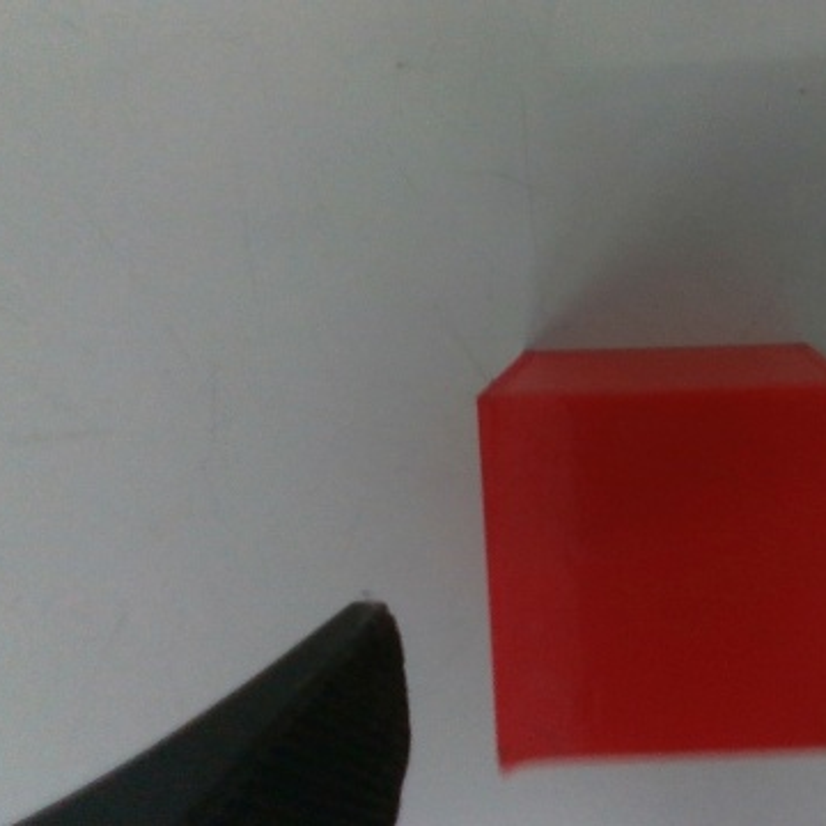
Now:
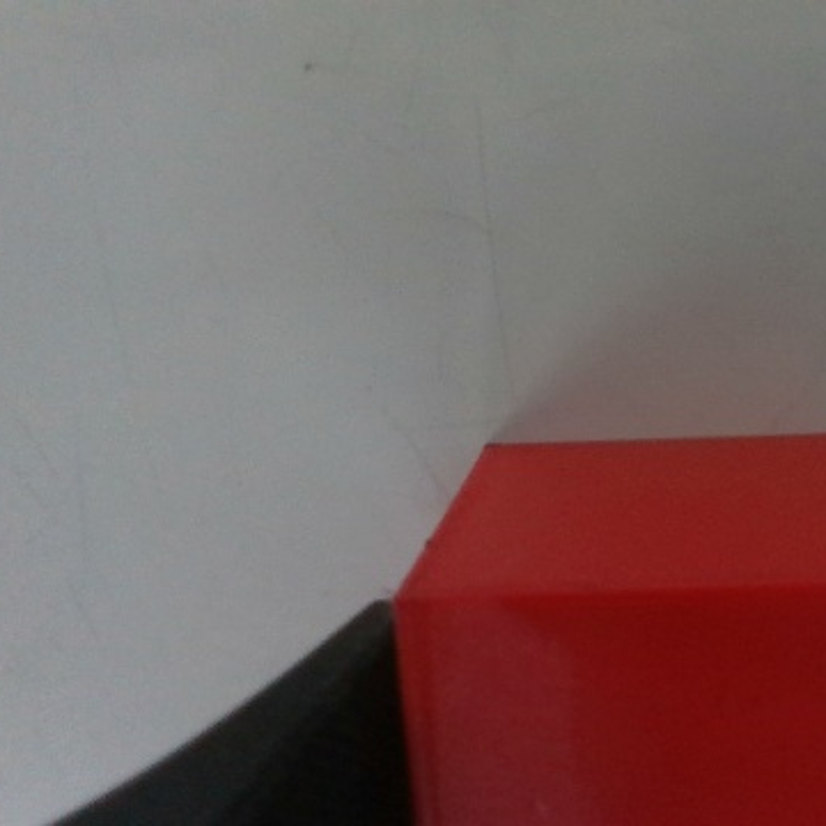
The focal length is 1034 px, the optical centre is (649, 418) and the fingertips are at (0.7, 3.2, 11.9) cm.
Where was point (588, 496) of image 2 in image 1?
[601, 369]
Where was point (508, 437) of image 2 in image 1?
[540, 345]
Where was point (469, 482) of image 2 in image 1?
[512, 366]
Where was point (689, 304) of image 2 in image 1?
[679, 245]
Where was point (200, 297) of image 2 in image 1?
[313, 235]
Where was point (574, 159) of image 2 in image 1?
[593, 134]
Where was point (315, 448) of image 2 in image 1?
[394, 352]
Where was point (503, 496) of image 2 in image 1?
[539, 369]
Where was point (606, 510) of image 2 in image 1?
[614, 374]
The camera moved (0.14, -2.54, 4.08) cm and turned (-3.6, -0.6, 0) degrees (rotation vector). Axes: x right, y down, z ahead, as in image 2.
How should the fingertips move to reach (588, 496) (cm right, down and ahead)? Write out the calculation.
Match in image 1: (601, 369)
Lens distortion: small
With the camera's turn undone = (601, 369) rotated by (3.6, 0.6, 0) degrees = (612, 304)
Disparity in y = 304 - 496 = -192 px
Pixels from centre = 304 - 418 = -114 px
Depth = (focal length * move down - pixels from centre * move ahead) / disparity = (1034 * (-2.54) - (-114) * 4.08) / (-192) = (-2626.36 - (-465.12)) / (-192) = -2161.24 / (-192) = 11.3 cm
Right of the camera = (x - centre x) * depth / focal length = (588 - 649) * 11.3 / 1034 = -0.7 cm
Down from the camera = (y - centre y) * depth / focal length = (496 - 418) * 11.3 / 1034 = 0.9 cm
From the fingertips = (right, down, depth) - fingertips = (-0.7, 0.9, 11.3) - (0.7, 3.2, 11.9) = (-1.4, -2.3, -0.6) cm
Is that point where the fingertips would close? no
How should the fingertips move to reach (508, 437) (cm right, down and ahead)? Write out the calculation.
Match in image 1: (540, 345)
Lens distortion: small
With the camera's turn undone = (540, 345) rotated by (3.6, 0.6, 0) degrees = (550, 279)
Disparity in y = 279 - 437 = -158 px
Pixels from centre = 279 - 418 = -139 px
Depth = (focal length * move down - pixels from centre * move ahead) / disparity = (1034 * (-2.54) - (-139) * 4.08) / (-158) = (-2626.36 - (-567.12)) / (-158) = -2059.24 / (-158) = 13.0 cm
Right of the camera = (x - centre x) * depth / focal length = (508 - 649) * 13.0 / 1034 = -1.8 cm
Down from the camera = (y - centre y) * depth / focal length = (437 - 418) * 13.0 / 1034 = 0.2 cm
From the fingertips = (right, down, depth) - fingertips = (-1.8, 0.2, 13.0) - (0.7, 3.2, 11.9) = (-2.5, -3.0, 1.1) cm
Is that point where the fingertips would close? no
